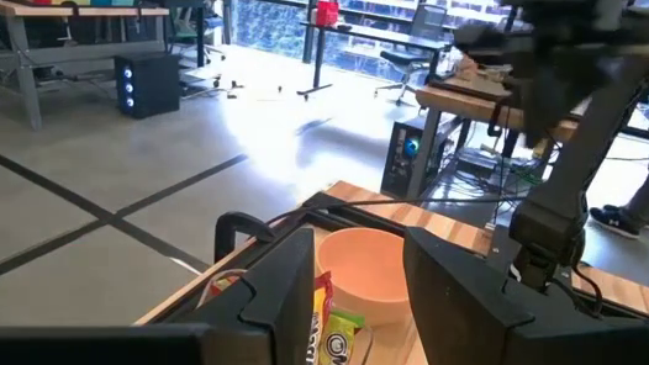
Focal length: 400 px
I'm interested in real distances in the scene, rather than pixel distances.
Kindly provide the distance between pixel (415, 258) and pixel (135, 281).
6.1 feet
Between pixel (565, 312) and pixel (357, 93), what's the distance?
16.7 feet
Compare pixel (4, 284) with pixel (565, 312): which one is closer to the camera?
pixel (565, 312)
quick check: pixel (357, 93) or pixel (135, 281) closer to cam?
pixel (135, 281)
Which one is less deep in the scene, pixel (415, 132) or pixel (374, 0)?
pixel (415, 132)
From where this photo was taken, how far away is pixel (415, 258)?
0.3 feet
